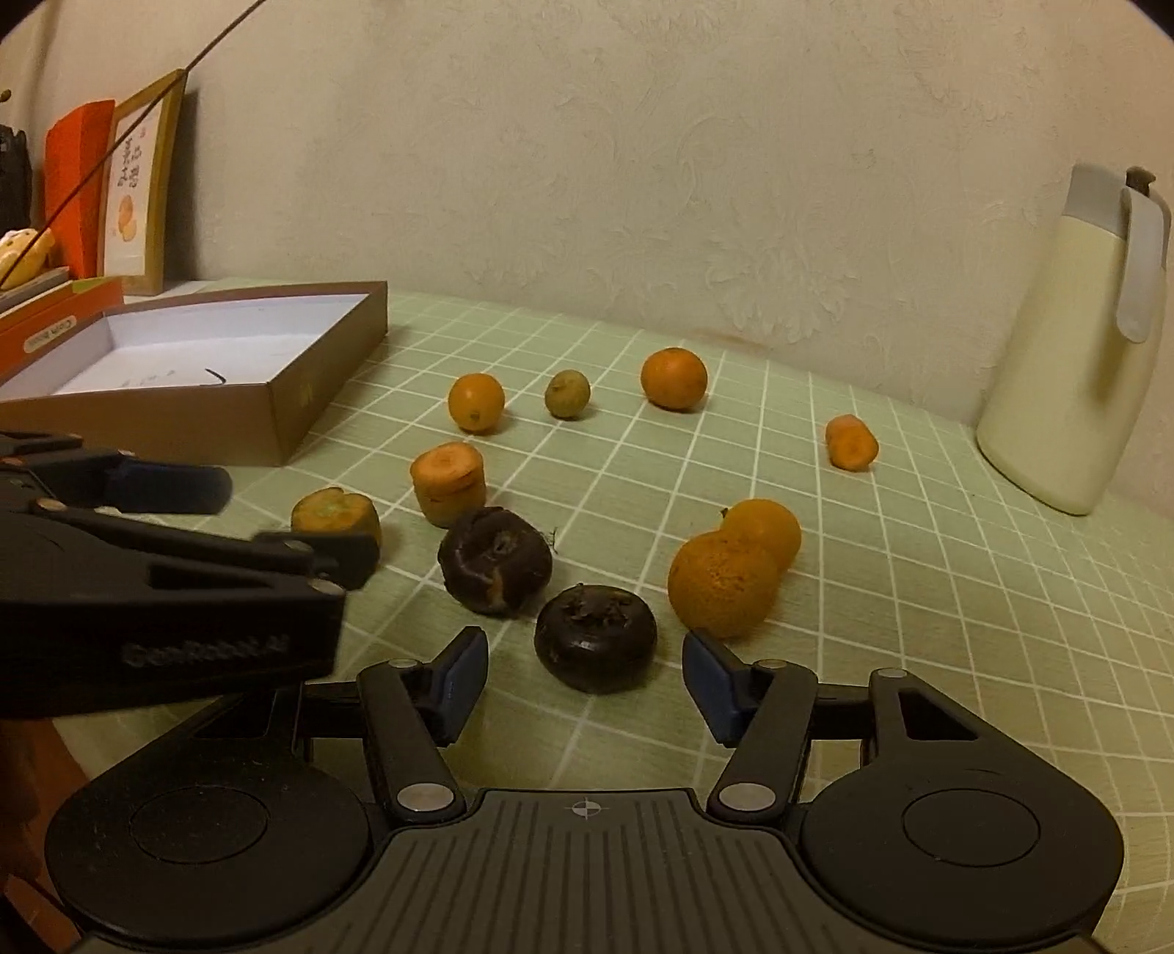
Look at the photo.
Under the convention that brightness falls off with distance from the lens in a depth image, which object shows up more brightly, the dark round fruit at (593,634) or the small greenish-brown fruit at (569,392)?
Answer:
the dark round fruit
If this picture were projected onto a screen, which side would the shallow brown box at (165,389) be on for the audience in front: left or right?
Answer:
left
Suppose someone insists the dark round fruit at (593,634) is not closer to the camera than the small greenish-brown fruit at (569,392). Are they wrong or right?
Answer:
wrong
